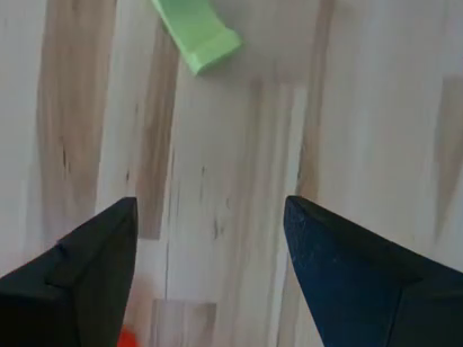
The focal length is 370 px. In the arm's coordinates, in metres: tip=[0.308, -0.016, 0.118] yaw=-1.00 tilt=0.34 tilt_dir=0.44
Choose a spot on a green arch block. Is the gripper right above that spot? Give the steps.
Green arch block: at (195, 28)
Where the gripper would land: (189, 179)
Error right in the picture ≈ 0.002 m
Error up in the picture ≈ 0.094 m
Picture right, in the arm's axes = (cos(yaw), sin(yaw)) = (cos(-1.00), sin(-1.00)) = (0.540, -0.841)
Picture up, in the arm's axes = (-sin(yaw), cos(yaw)) = (0.841, 0.540)
Move = error right × picture right + error up × picture up = 0.002 × (0.540, -0.841) + 0.094 × (0.841, 0.540) = (0.080, 0.049) m
Target = tip + move = (0.308, -0.016) + (0.080, 0.049) = (0.388, 0.033) m
Length of the move = √(0.080² + 0.049²) = 0.094 m
Lined up (within 0.02 m)? 0.094 ≥ 0.02, so no
